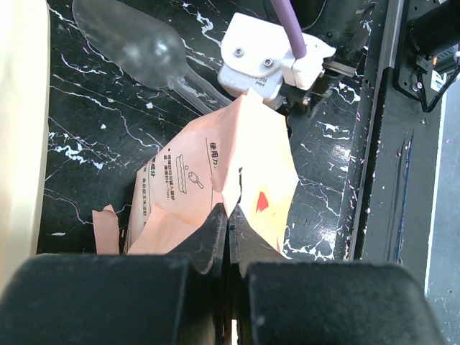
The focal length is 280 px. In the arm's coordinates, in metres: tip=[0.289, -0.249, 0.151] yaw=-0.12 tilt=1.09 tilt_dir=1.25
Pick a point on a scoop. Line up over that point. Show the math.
Scoop: pixel (136, 41)
Going straight down, the gripper lands at: (178, 218)
Offset right in the image ~ -0.052 m
Offset up in the image ~ 0.172 m
Image right, in the arm's axes = (cos(yaw), sin(yaw)) = (cos(-0.12), sin(-0.12)) = (0.993, -0.120)
Image up, in the arm's axes = (-sin(yaw), cos(yaw)) = (0.120, 0.993)
Move = offset right * image right + offset up * image up = -0.052 * (0.993, -0.120) + 0.172 * (0.120, 0.993) = (-0.031, 0.177) m
Target = tip + move = (0.289, -0.249) + (-0.031, 0.177) = (0.258, -0.072) m
Distance to move = sqrt((-0.031)**2 + 0.177**2) = 0.180 m
Lined up before moving (within 0.02 m)? 0.180 >= 0.02, so no
